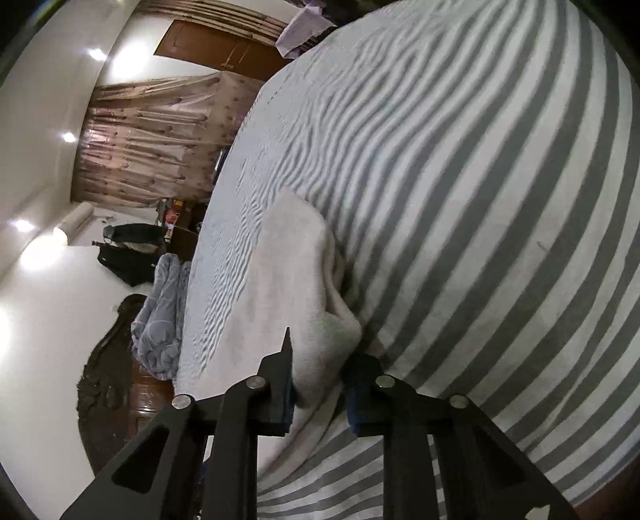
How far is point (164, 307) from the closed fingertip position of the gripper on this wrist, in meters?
1.41

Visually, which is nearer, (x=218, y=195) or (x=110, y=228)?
(x=218, y=195)

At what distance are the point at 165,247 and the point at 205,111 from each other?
183.2cm

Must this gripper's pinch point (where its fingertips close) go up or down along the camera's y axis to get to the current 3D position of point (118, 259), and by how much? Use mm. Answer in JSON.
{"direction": "up", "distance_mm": 144}

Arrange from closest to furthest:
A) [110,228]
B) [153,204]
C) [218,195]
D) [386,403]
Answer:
[386,403], [218,195], [110,228], [153,204]

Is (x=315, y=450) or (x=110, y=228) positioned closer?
(x=315, y=450)

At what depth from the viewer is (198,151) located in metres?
2.73

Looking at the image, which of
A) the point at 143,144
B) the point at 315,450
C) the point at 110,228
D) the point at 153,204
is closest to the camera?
the point at 315,450

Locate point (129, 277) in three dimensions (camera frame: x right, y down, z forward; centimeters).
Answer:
(-196.3, 7.5, 197.4)

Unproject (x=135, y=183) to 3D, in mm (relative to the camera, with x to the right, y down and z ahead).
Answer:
(-2601, -1220, 2592)

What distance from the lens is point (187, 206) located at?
3.04 meters

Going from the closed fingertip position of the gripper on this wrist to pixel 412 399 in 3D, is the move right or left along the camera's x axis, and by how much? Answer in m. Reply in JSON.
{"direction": "right", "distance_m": 0.027}

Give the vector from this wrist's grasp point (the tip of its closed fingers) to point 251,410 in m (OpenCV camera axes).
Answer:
(-0.022, 0.006, -0.066)

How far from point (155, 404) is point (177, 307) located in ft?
2.37

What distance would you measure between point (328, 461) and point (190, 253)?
2756mm

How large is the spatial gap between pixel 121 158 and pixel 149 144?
494 millimetres

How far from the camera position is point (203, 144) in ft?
8.90

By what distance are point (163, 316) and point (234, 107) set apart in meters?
2.81

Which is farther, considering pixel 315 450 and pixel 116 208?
pixel 116 208

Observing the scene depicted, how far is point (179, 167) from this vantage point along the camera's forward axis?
9.004 feet

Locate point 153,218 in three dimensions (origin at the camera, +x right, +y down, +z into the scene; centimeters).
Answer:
(-235.8, -73.7, 285.6)

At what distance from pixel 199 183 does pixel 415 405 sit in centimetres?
361.4

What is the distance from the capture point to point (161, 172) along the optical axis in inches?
105.24

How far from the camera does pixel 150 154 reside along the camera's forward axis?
2469 millimetres

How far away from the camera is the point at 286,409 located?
0.215 feet

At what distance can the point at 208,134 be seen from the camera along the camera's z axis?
2.66 meters

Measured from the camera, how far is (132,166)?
244.6 cm
